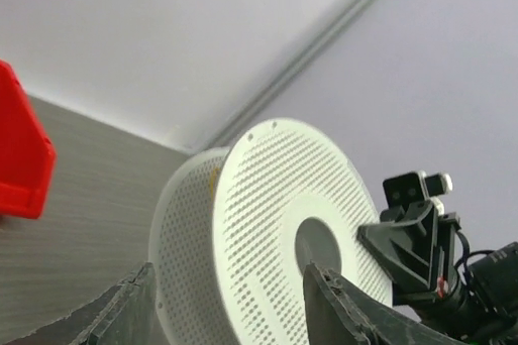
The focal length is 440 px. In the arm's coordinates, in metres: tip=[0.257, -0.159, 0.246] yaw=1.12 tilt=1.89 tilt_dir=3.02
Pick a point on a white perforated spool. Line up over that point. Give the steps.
White perforated spool: pixel (190, 310)
Going straight down, the gripper lands: below the image
Offset right in the image ≈ 0.030 m
Offset up in the image ≈ 0.079 m
Image right, in the arm's axes = (cos(yaw), sin(yaw)) = (cos(1.12), sin(1.12)) = (0.436, 0.900)
Image up, in the arm's axes = (-sin(yaw), cos(yaw)) = (-0.900, 0.436)
Move = offset right * image right + offset up * image up = 0.030 * (0.436, 0.900) + 0.079 * (-0.900, 0.436) = (-0.058, 0.061) m
Target = tip + move = (0.257, -0.159) + (-0.058, 0.061) = (0.199, -0.098) m
Length of the move = sqrt((-0.058)^2 + 0.061^2) = 0.084 m
Already lined up (within 0.02 m)? 0.084 >= 0.02, so no
